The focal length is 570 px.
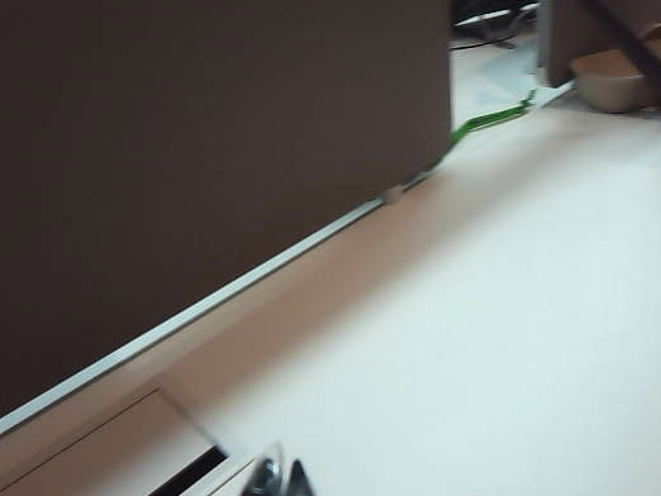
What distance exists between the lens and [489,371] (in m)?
0.393

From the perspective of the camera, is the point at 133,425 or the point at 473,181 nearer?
the point at 133,425

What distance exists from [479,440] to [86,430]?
0.263 metres

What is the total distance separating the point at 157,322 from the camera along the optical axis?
1.459ft

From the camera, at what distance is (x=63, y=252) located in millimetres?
371

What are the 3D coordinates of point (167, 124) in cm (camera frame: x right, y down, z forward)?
(-11.0, -8.3, 39.1)

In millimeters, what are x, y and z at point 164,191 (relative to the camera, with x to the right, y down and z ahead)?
(-117, -40, 407)

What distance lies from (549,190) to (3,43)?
1.606ft

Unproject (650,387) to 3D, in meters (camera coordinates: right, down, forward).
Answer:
(0.203, 0.089, 0.363)

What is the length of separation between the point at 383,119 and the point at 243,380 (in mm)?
275

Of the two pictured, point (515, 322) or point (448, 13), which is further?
point (448, 13)

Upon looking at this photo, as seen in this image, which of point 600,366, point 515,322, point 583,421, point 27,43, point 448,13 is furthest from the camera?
point 448,13

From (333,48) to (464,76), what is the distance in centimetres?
52.2

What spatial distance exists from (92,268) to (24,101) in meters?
0.116

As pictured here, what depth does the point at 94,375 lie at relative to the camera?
443 millimetres

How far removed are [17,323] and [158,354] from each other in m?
0.113

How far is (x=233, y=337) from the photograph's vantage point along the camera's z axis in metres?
0.461

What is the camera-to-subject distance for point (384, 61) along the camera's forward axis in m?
0.517

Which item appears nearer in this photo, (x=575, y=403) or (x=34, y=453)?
(x=575, y=403)

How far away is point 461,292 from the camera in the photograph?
0.469 m

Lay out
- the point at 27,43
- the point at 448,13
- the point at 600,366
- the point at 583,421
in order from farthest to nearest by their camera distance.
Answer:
the point at 448,13 > the point at 600,366 > the point at 583,421 > the point at 27,43

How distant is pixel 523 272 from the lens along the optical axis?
1.571ft

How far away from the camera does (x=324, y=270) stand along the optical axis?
1.713ft
